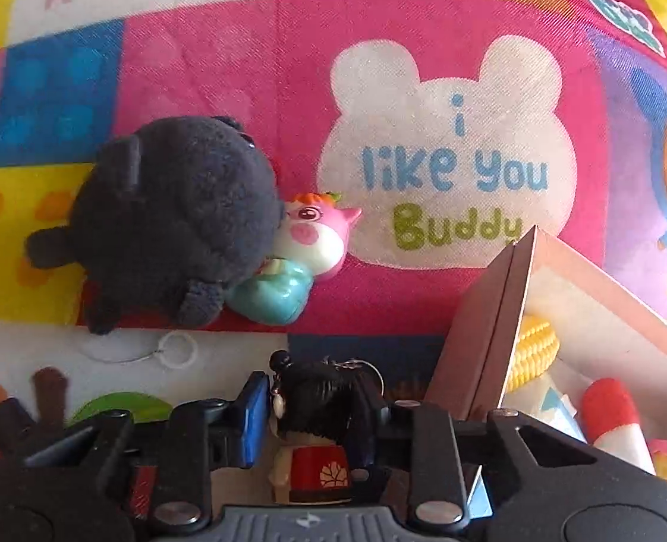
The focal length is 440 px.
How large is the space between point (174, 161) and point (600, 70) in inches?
9.90

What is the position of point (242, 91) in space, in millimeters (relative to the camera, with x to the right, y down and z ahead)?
(-50, -100, 229)

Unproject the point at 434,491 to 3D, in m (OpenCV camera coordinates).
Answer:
(0.016, 0.035, 0.062)

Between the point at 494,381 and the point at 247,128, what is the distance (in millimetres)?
179

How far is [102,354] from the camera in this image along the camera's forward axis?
0.551 feet

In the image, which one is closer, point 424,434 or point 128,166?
point 424,434

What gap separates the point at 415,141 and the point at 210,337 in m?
0.145

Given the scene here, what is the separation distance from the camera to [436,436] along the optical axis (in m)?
0.081

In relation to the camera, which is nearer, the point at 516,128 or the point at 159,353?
the point at 159,353

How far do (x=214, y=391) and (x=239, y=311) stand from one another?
0.118ft

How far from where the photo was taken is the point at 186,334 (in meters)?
0.183

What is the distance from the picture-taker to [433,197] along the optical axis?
234 mm

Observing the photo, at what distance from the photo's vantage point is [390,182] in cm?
23.3

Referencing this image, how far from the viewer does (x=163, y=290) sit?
0.483 feet

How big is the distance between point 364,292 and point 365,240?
1.15 inches

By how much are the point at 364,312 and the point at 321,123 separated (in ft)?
0.337

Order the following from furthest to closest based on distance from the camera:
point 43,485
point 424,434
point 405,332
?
point 405,332
point 424,434
point 43,485

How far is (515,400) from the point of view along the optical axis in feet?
0.594

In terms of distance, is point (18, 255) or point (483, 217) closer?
point (18, 255)

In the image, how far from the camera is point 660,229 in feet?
0.751

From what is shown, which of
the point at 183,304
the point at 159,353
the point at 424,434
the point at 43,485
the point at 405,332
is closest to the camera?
the point at 43,485

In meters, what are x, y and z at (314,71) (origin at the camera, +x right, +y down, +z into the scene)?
(-0.009, -0.110, 0.226)

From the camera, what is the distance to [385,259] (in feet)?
0.765
